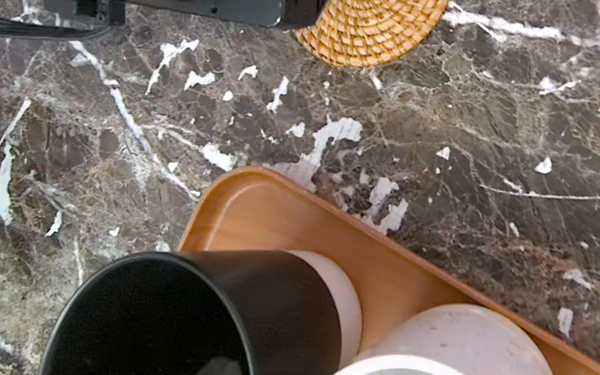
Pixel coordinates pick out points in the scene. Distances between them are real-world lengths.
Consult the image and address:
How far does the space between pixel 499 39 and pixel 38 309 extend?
320 millimetres

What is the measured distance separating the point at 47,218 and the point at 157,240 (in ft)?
0.279

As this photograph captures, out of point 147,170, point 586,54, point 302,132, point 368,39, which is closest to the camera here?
point 586,54

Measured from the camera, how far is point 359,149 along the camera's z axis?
0.913 feet

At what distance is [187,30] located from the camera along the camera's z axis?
33.9 centimetres

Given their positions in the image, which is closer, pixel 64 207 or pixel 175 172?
pixel 175 172

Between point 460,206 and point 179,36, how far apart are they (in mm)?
204

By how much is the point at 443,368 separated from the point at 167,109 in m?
0.243

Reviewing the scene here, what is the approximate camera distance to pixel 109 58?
0.369 m

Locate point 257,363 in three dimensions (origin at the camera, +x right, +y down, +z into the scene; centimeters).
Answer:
(-1.0, 5.1, 18.3)

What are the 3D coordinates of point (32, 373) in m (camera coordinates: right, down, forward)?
(-0.148, 0.098, 0.386)

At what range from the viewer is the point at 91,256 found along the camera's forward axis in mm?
368

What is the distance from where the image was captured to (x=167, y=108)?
13.55 inches

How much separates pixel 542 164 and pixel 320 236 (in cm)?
12.3

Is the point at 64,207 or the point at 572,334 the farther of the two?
the point at 64,207

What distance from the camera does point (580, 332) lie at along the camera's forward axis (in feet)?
0.720

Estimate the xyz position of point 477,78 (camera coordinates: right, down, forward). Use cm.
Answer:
(9.0, -5.1, 24.4)

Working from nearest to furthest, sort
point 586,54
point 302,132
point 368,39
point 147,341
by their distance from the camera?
point 586,54, point 147,341, point 368,39, point 302,132

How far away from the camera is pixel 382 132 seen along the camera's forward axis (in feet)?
0.890

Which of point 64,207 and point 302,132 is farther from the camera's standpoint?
point 64,207

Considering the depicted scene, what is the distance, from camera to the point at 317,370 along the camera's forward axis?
21.7cm

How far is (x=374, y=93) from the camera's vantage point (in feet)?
0.899

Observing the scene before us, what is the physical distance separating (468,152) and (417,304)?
76 millimetres
